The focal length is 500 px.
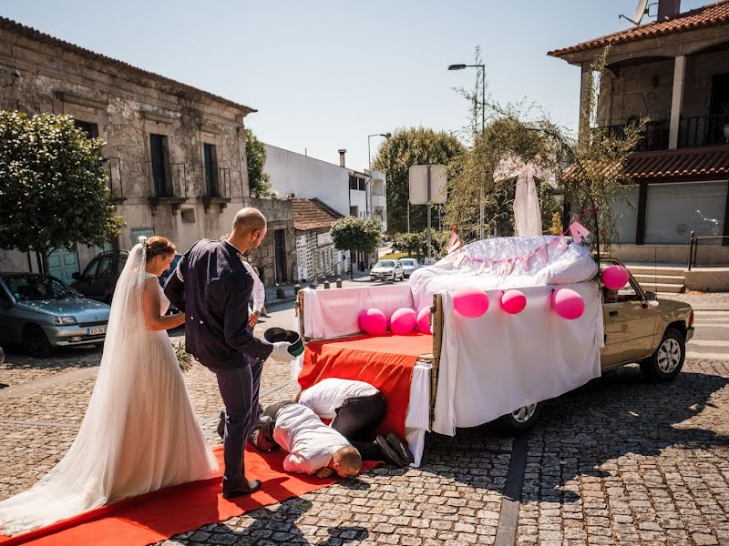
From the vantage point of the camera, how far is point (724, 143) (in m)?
17.0

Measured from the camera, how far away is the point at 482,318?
466cm

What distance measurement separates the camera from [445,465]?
14.6ft

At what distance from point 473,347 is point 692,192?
1643cm

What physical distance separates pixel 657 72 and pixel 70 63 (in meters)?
20.2

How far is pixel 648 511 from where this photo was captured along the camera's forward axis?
3.60 meters

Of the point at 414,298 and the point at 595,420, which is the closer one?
the point at 595,420

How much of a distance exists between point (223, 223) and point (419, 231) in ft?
70.1

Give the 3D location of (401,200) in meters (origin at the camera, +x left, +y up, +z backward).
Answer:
(-3.13, 6.14, -42.31)

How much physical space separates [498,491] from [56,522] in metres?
3.21

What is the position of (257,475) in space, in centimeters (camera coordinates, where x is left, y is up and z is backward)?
(91, -173, -427)

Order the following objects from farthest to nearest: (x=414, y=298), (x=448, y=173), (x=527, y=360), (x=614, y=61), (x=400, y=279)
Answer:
(x=400, y=279) > (x=614, y=61) > (x=448, y=173) > (x=414, y=298) > (x=527, y=360)

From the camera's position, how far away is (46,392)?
7020 millimetres

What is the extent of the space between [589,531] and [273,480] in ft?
7.92

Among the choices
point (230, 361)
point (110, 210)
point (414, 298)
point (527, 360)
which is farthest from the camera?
point (110, 210)

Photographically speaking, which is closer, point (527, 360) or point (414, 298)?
point (527, 360)

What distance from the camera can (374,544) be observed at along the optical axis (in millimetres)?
3277

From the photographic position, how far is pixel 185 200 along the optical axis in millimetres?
20185

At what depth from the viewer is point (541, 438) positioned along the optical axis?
5.02 metres

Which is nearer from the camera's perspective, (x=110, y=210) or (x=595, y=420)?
(x=595, y=420)

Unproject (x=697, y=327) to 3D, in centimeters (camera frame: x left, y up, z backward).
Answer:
(-701, -114, -1049)

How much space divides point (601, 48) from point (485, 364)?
17244 millimetres

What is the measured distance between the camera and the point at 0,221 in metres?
10.6
